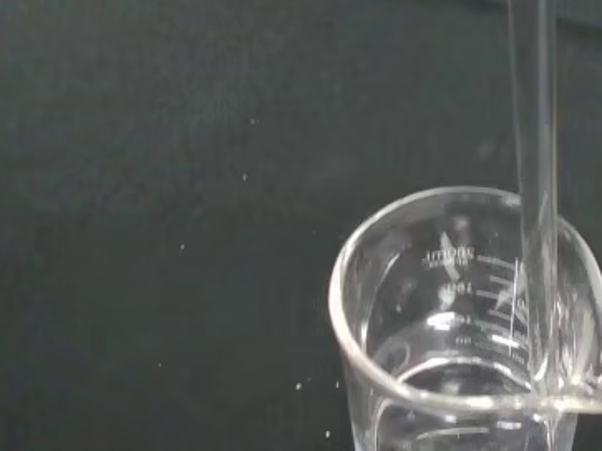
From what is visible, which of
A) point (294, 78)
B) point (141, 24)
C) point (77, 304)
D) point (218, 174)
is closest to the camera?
point (77, 304)

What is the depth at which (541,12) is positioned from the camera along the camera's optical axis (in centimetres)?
44.8

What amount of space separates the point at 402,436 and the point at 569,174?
0.174 m

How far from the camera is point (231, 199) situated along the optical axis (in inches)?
15.70

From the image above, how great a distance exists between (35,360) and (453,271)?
0.159m

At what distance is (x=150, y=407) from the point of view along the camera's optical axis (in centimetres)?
34.5

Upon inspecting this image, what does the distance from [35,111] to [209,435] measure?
0.178 meters

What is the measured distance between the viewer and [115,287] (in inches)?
14.88

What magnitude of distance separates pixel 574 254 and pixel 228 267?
0.158m

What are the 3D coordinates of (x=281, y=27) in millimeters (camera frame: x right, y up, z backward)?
(-9, 90, -460)

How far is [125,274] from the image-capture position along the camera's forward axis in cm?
38.1

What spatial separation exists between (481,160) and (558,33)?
3.24 inches

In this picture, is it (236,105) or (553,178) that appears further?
(236,105)

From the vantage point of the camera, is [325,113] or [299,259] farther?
[325,113]

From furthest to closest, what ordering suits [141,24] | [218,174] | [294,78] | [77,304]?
[141,24], [294,78], [218,174], [77,304]

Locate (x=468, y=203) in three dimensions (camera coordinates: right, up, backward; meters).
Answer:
(0.044, 0.006, -0.267)

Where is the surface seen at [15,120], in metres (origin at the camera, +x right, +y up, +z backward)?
(-0.120, 0.045, -0.439)

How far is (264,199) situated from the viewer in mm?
397

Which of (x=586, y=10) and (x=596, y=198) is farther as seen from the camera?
(x=586, y=10)

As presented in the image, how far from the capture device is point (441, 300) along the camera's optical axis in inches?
11.68

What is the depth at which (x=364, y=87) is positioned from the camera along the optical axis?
43.0 centimetres

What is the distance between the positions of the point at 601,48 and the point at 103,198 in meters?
0.218

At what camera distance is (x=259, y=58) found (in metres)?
0.448
